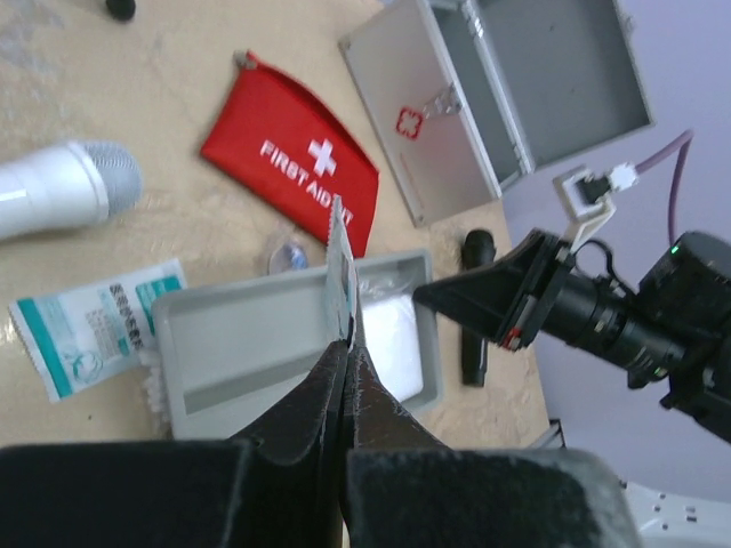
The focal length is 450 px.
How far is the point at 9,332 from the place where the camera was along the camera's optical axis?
9.20 inches

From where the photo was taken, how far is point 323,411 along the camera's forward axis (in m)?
0.088

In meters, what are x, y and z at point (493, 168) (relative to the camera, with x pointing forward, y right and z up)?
(0.652, 0.178, 0.160)

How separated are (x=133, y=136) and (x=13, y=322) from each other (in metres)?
0.147

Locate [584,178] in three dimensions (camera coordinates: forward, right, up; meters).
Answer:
(0.340, 0.162, 0.076)

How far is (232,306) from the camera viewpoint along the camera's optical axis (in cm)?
30.3

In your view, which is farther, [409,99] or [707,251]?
[409,99]

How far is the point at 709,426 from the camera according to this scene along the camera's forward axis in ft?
1.080

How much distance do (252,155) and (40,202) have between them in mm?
169

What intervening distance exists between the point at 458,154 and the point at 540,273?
0.223m

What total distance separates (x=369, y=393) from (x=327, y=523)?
3.4 cm

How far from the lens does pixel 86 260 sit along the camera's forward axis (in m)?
0.270

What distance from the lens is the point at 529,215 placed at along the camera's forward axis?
2.816 ft

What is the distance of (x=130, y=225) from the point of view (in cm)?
29.6

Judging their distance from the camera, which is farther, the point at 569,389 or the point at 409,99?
the point at 569,389

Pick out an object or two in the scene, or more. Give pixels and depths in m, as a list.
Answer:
- thin sachet (339, 257): 0.146 m

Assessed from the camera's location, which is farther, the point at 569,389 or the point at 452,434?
the point at 569,389

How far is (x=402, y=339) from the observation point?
389mm
